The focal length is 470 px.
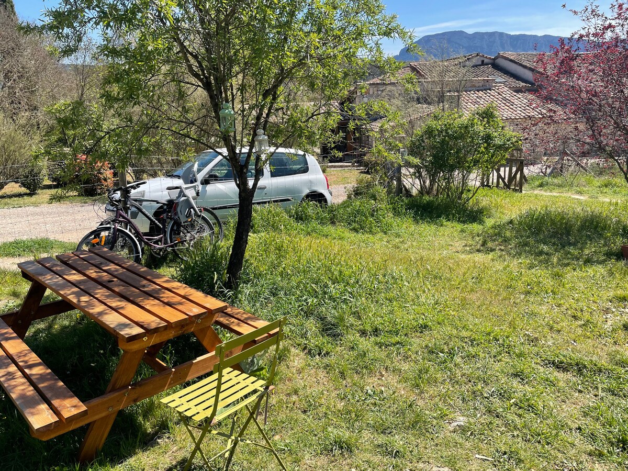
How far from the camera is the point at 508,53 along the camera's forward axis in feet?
140

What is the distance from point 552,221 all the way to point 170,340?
7763mm

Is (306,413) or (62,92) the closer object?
(306,413)

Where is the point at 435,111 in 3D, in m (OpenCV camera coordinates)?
(2.86, -2.91, 11.15)

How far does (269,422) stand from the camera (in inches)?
133

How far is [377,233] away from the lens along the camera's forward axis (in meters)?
9.05

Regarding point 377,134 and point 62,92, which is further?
point 62,92

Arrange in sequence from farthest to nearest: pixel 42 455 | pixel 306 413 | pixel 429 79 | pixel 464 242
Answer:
pixel 429 79
pixel 464 242
pixel 306 413
pixel 42 455

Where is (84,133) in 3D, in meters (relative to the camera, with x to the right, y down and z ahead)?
(-2.16, -0.96, 4.45)

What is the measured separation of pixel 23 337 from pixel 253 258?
2674mm

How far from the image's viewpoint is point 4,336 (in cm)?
357

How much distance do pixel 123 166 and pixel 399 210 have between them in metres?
6.80

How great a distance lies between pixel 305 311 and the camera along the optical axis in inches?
198

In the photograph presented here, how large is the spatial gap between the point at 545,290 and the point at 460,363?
2.31 m

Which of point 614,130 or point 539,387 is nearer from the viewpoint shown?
point 539,387

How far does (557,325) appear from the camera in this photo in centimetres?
484

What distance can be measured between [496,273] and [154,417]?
15.6ft

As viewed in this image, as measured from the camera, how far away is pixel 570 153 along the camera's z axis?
48.7 feet

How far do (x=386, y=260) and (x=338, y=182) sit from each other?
459 inches

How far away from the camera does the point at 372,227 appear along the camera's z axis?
9.22 metres

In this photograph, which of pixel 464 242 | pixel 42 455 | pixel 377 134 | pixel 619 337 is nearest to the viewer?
pixel 42 455

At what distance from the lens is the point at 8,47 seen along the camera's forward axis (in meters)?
20.4

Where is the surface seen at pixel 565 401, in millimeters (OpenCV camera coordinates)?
(1928, 1274, 3631)
